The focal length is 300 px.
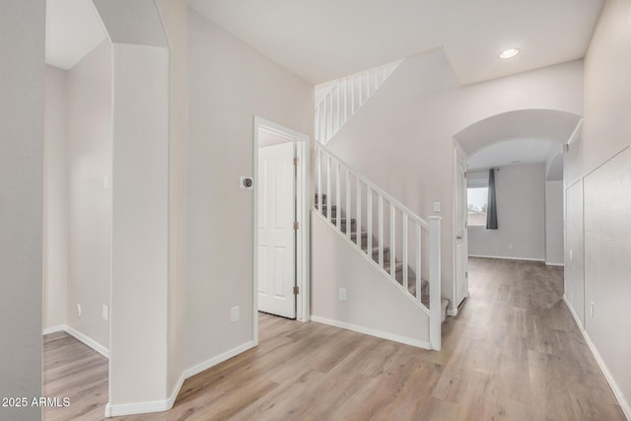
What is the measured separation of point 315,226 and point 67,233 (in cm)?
262

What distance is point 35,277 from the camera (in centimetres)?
66

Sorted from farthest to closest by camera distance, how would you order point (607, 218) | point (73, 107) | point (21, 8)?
point (73, 107) → point (607, 218) → point (21, 8)

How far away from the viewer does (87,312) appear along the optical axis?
2895 mm

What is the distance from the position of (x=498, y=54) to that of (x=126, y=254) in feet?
11.5

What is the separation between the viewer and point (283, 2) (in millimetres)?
2197

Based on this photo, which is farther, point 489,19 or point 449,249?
point 449,249

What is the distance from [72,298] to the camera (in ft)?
10.2

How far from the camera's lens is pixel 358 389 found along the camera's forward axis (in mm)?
2102

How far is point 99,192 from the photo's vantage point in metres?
2.75

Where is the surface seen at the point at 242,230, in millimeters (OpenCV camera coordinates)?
(-658, 177, 2701)

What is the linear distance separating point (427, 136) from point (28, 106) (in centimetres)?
373

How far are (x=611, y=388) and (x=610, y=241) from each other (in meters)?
1.02

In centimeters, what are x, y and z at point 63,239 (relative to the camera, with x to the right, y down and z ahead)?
(-265, 30, 317)

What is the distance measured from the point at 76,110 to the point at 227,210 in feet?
6.77

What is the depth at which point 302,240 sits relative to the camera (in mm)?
3447

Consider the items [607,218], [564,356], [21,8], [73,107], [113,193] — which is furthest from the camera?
[73,107]

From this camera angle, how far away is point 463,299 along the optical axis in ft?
14.1

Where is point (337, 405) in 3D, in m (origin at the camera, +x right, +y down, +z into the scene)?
(0.14, 1.25, 1.92)

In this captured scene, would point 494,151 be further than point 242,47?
Yes

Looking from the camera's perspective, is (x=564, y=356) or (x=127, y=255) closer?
(x=127, y=255)

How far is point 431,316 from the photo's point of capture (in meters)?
2.76

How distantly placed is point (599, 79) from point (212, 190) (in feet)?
10.4
